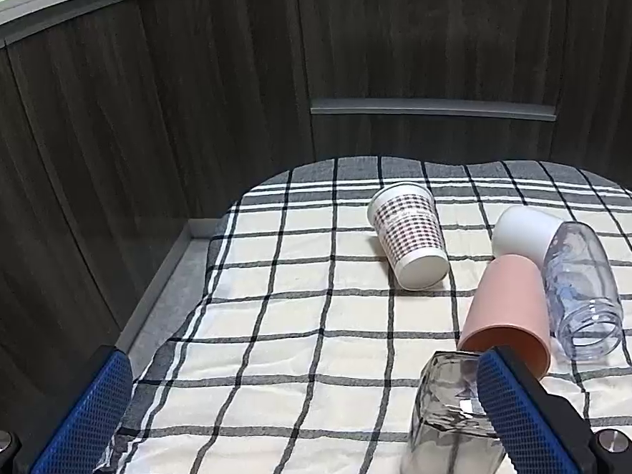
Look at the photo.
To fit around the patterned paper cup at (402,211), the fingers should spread 60 mm.
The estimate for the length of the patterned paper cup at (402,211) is 110 mm.
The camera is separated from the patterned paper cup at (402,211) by 425 mm.
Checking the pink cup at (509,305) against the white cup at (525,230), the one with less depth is the pink cup.
